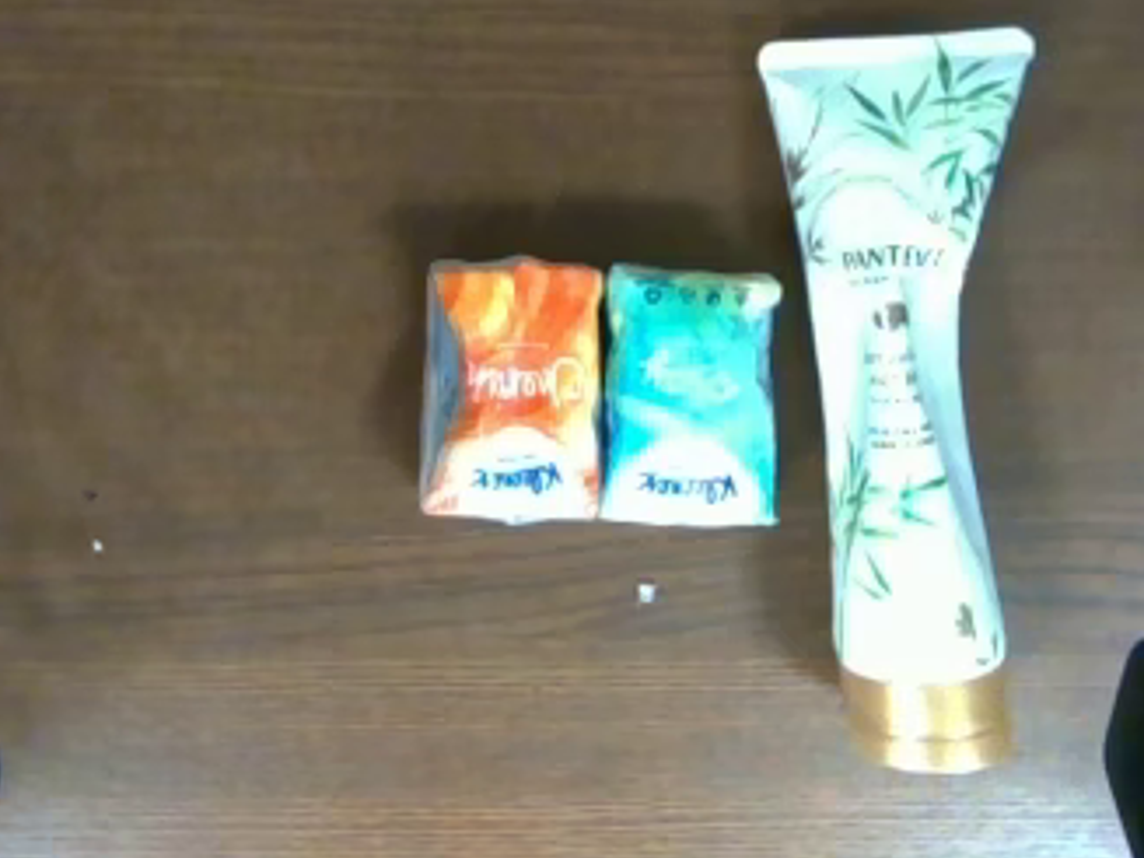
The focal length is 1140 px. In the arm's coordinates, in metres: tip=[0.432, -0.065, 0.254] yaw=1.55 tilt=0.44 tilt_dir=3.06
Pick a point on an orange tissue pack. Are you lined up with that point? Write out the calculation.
Orange tissue pack: pixel (512, 348)
Spot straight below the gripper: (534, 413)
Error right in the picture: about -0.007 m
Error up in the picture: about 0.019 m
Picture right, in the arm's axes = (cos(yaw), sin(yaw)) = (cos(1.55), sin(1.55)) = (0.021, 1.000)
Picture up, in the arm's axes = (-sin(yaw), cos(yaw)) = (-1.000, 0.021)
Move = error right * picture right + error up * picture up = -0.007 * (0.021, 1.000) + 0.019 * (-1.000, 0.021) = (-0.019, -0.007) m
New position = tip + move = (0.432, -0.065) + (-0.019, -0.007) = (0.413, -0.072) m
Length of the move = sqrt((-0.019)^2 + (-0.007)^2) = 0.02025 m
Lined up (within 0.02 m)? 0.02025 >= 0.02, so no
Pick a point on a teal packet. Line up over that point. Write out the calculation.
Teal packet: pixel (690, 320)
Spot straight below the gripper: (534, 413)
Error right in the picture: about 0.043 m
Error up in the picture: about 0.028 m
Picture right, in the arm's axes = (cos(yaw), sin(yaw)) = (cos(1.55), sin(1.55)) = (0.021, 1.000)
Picture up, in the arm's axes = (-sin(yaw), cos(yaw)) = (-1.000, 0.021)
Move = error right * picture right + error up * picture up = 0.043 * (0.021, 1.000) + 0.028 * (-1.000, 0.021) = (-0.027, 0.044) m
New position = tip + move = (0.432, -0.065) + (-0.027, 0.044) = (0.405, -0.021) m
Length of the move = sqrt((-0.027)^2 + 0.044^2) = 0.052 m
Lined up before moving (within 0.02 m)? 0.052 >= 0.02, so no
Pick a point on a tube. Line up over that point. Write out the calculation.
Tube: pixel (893, 103)
Spot straight below the gripper: (534, 413)
Error right in the picture: about 0.100 m
Error up in the picture: about 0.090 m
Picture right, in the arm's axes = (cos(yaw), sin(yaw)) = (cos(1.55), sin(1.55)) = (0.021, 1.000)
Picture up, in the arm's axes = (-sin(yaw), cos(yaw)) = (-1.000, 0.021)
Move = error right * picture right + error up * picture up = 0.100 * (0.021, 1.000) + 0.090 * (-1.000, 0.021) = (-0.088, 0.102) m
New position = tip + move = (0.432, -0.065) + (-0.088, 0.102) = (0.344, 0.037) m
Length of the move = sqrt((-0.088)^2 + 0.102^2) = 0.135 m
Lined up before moving (within 0.02 m)? 0.135 >= 0.02, so no
